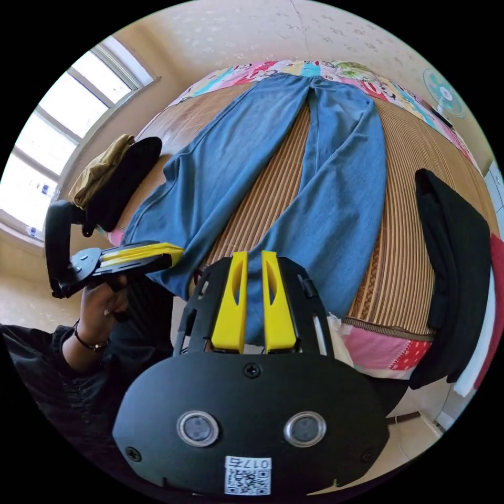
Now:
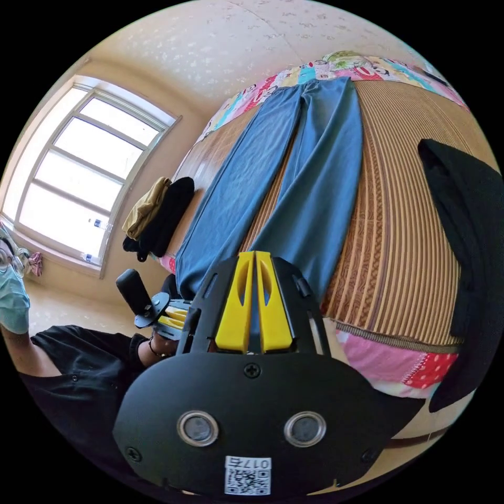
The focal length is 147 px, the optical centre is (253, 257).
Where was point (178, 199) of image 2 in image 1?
[138, 163]
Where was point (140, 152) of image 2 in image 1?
[105, 109]
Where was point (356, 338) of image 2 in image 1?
[358, 330]
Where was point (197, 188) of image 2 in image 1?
[163, 153]
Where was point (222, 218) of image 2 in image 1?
[200, 188]
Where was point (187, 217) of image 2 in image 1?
[147, 184]
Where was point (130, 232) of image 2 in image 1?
[77, 199]
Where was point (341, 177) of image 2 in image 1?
[347, 174]
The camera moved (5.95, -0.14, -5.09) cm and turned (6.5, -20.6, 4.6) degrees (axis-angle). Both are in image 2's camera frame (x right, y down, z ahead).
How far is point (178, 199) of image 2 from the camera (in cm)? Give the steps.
Same point in image 1: (138, 163)
Lens distortion: too large to triangulate
Depth by eye ≈ 48.6 cm
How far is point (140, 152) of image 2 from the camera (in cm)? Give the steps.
Same point in image 1: (105, 109)
Lens distortion: too large to triangulate
Depth by eye ≈ 99.7 cm
